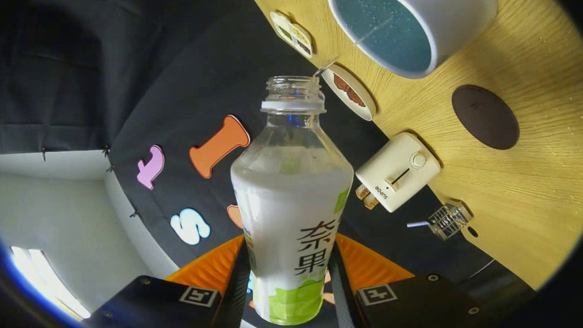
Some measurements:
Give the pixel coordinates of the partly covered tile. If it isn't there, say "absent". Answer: absent
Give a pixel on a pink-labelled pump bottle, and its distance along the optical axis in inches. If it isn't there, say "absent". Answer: absent
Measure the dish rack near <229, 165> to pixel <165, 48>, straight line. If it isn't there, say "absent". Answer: absent
